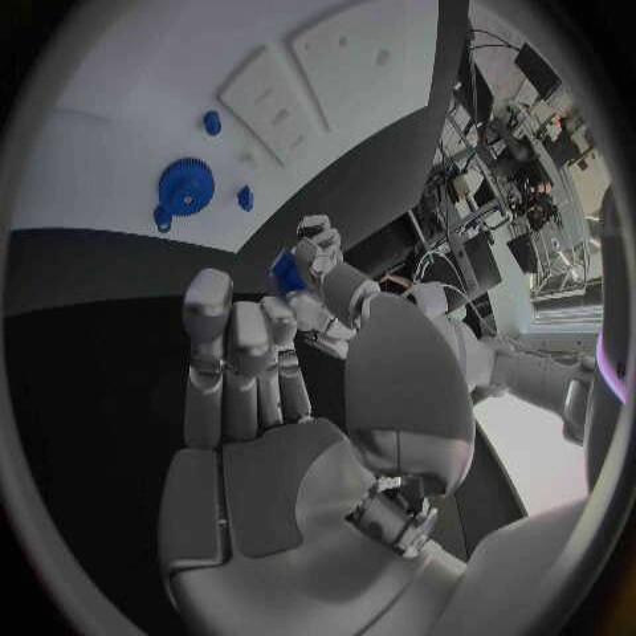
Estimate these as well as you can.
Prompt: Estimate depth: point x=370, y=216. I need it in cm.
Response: 47.2

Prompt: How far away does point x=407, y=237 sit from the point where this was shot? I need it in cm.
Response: 123.4

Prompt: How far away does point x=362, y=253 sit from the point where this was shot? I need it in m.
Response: 1.331

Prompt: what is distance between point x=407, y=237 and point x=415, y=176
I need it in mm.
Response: 1028

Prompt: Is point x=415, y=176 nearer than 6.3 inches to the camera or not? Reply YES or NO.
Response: NO

